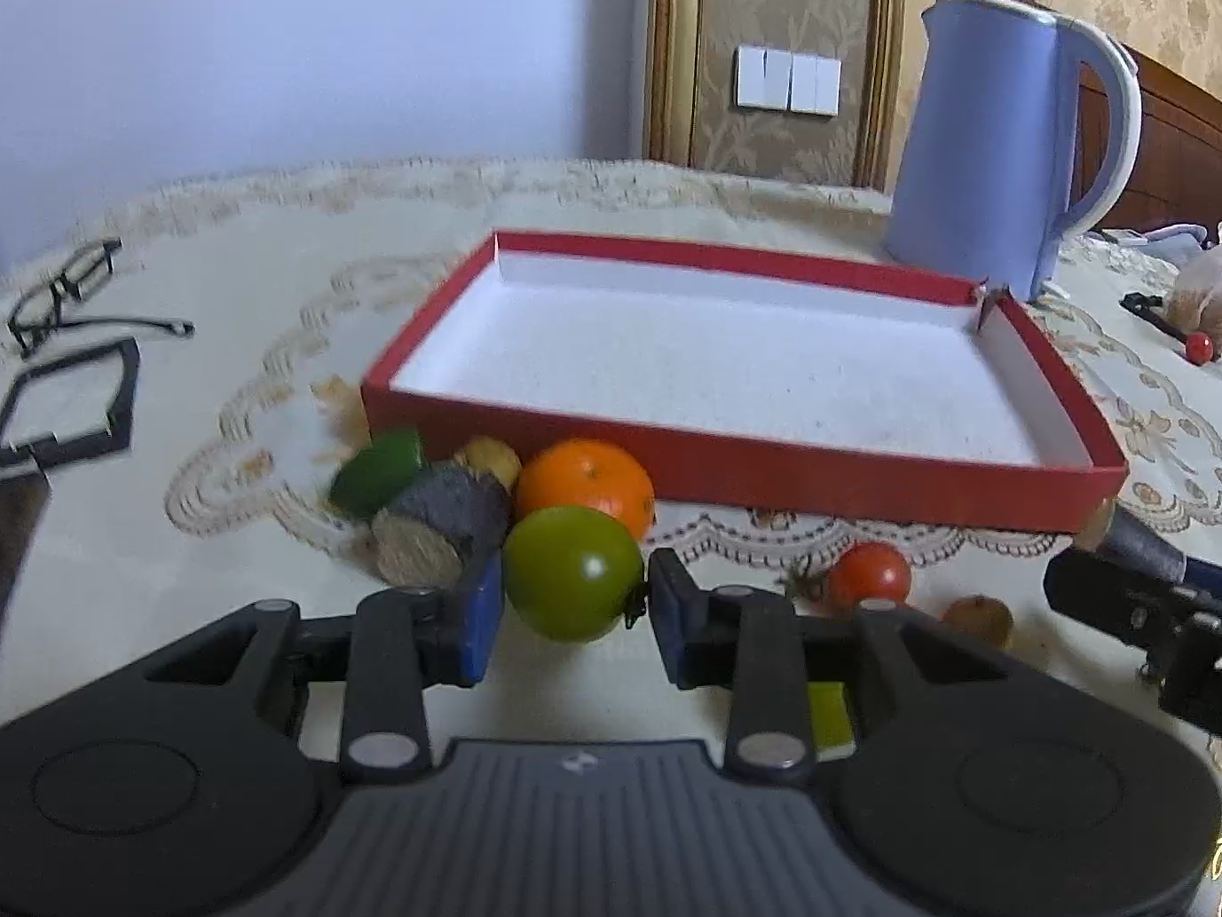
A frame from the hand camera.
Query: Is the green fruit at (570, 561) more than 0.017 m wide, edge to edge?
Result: Yes
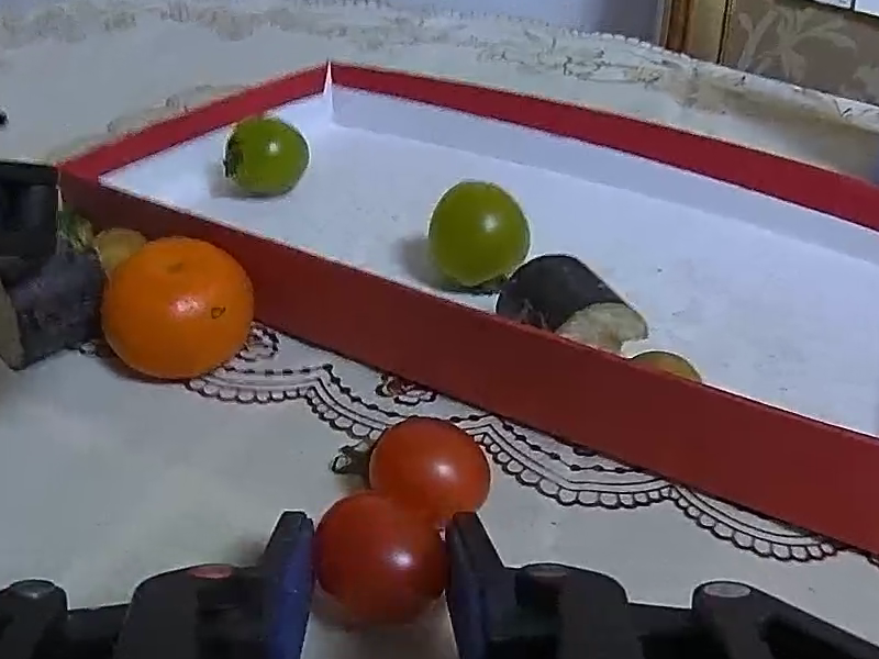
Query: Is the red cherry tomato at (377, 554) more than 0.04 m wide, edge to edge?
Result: No
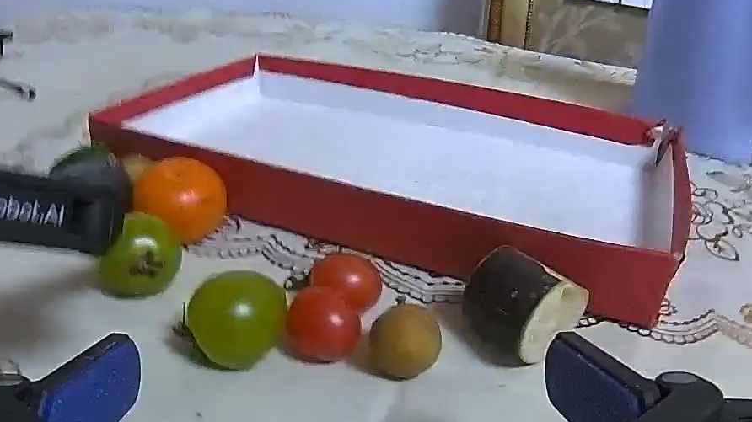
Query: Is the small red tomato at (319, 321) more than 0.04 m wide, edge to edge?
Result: No
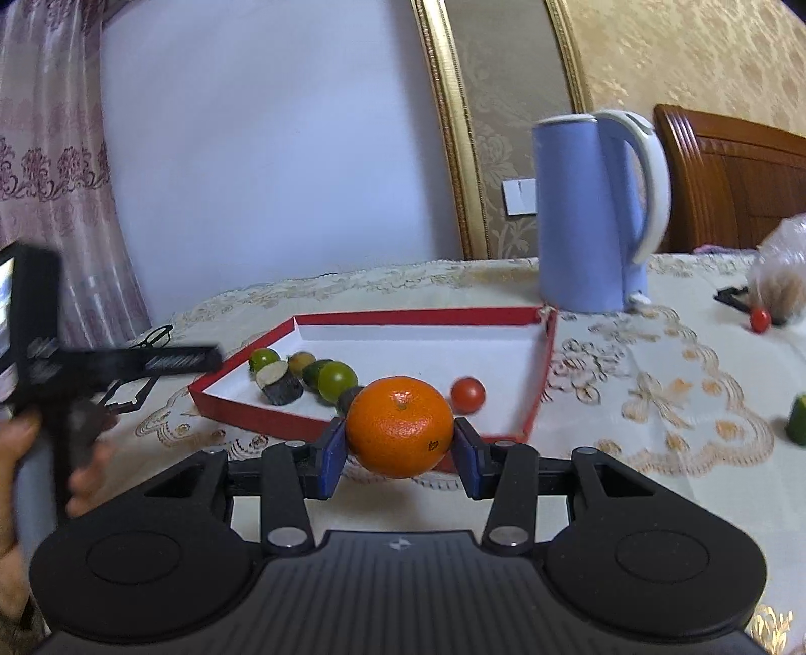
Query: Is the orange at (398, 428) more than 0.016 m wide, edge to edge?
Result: Yes
